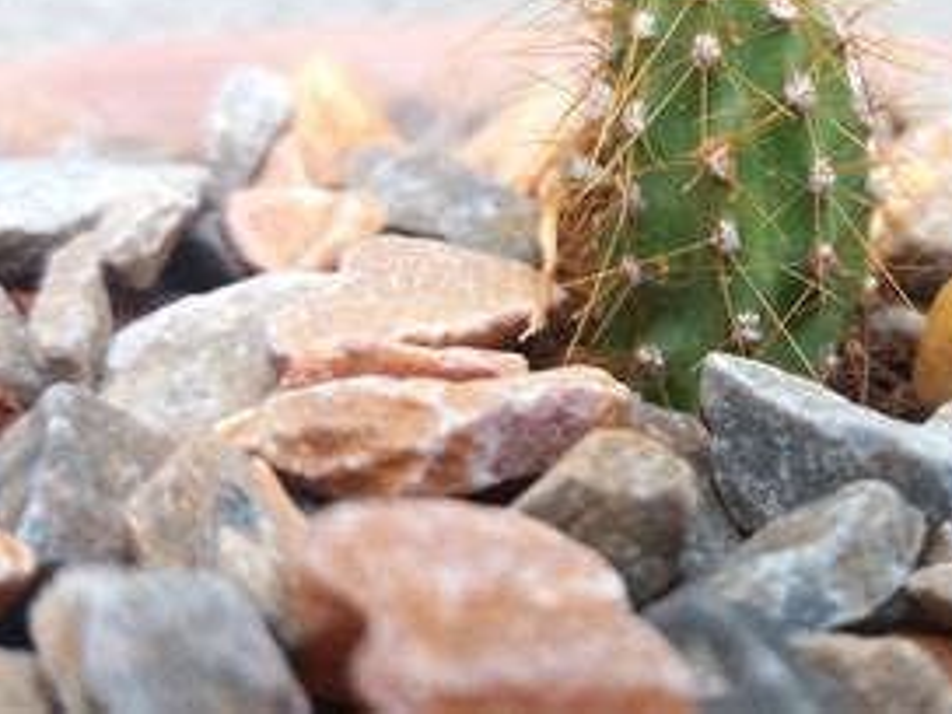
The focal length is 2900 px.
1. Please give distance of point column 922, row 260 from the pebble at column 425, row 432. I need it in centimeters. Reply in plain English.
The straight-line distance between point column 922, row 260 and the pebble at column 425, row 432 is 7.4 cm.
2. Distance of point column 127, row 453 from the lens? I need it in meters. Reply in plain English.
The estimated depth of point column 127, row 453 from the camera is 0.196 m.
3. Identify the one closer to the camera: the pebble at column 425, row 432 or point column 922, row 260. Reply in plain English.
In the depth comparison of the pebble at column 425, row 432 and point column 922, row 260, the closer one is the pebble at column 425, row 432.
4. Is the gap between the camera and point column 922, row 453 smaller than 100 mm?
no
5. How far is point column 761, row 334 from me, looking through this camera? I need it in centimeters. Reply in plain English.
Point column 761, row 334 has a depth from the camera of 22.1 cm.
